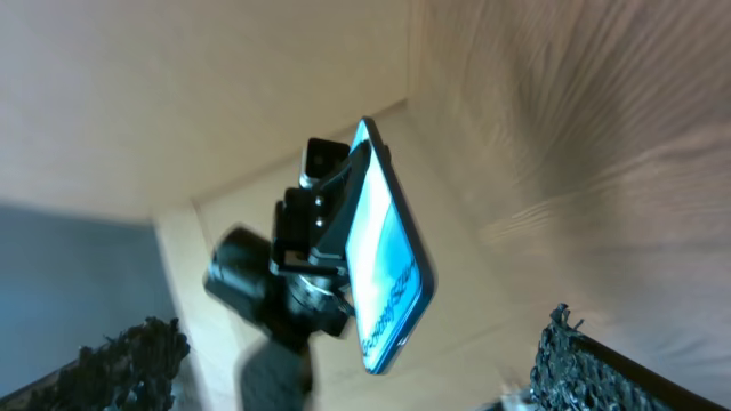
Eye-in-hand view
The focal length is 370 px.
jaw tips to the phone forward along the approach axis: 8.0 centimetres
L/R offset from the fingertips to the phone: right 1.3 centimetres
